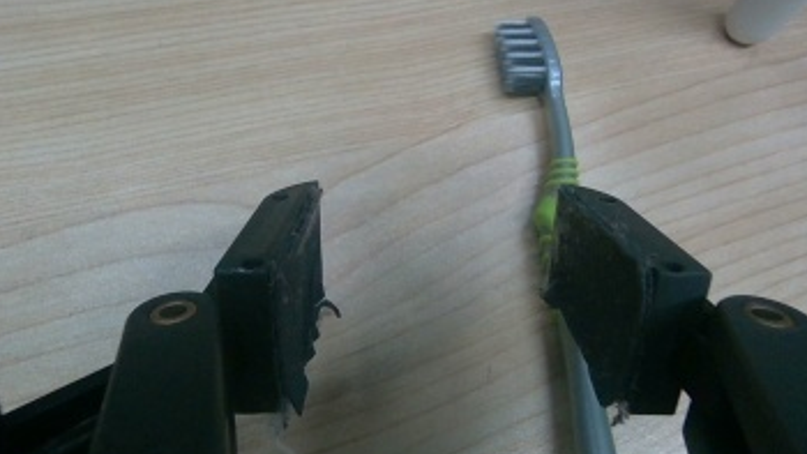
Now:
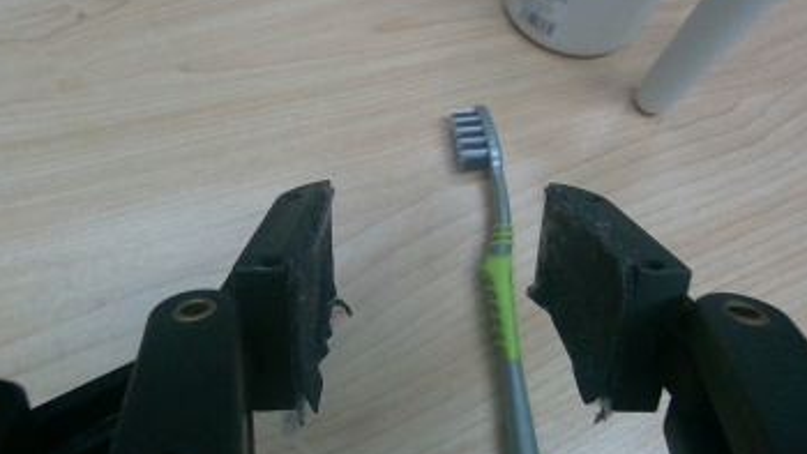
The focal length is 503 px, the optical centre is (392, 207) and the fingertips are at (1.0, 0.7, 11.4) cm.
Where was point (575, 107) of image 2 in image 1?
[649, 31]
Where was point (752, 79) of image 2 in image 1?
out of view
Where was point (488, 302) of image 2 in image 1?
[544, 258]
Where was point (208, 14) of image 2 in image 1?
out of view
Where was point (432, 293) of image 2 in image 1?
[468, 245]
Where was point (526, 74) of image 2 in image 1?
out of view
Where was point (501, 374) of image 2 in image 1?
[561, 353]
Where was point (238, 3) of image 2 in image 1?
out of view
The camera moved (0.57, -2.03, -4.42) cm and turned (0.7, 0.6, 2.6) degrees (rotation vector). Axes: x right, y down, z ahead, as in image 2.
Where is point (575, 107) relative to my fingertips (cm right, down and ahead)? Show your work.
Match in image 1: (649, 31)
Lens distortion: small
Corrected for the turn = (649, 31) rotated by (-0.7, -0.6, -2.6) degrees = (633, 28)
Disparity in y = 28 - 107 = -79 px
Pixels from centre = 28 - 207 = -179 px
Depth = (focal length · move down - pixels from centre · move ahead) / disparity = (503 · (-2.03) - (-179) · (-4.42)) / (-79) = (-1021.09 - 791.18) / (-79) = -1812.27 / (-79) = 22.9 cm
Right of the camera = (x - centre x) · depth / focal length = (575 - 392) · 22.9 / 503 = 8.3 cm
Down from the camera = (y - centre y) · depth / focal length = (107 - 207) · 22.9 / 503 = -4.6 cm
From the fingertips = (right, down, depth) - fingertips = (8.3, -4.6, 22.9) - (1.0, 0.7, 11.4) = (7.3, -5.3, 11.5) cm
If I closed now, would that point be between the fingertips? no
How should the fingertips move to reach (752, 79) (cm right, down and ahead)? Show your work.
Match in image 1: out of view, so can't triangulate
Estimated depth ≈ 24.4 cm
Right of the camera ≈ 17.7 cm
Down from the camera ≈ -6.3 cm
From the fingertips = (right, down, depth) - fingertips = (17.7, -6.3, 24.4) - (1.0, 0.7, 11.4) = (16.7, -7.0, 13.0) cm
If I closed now, would that point be between the fingertips? no
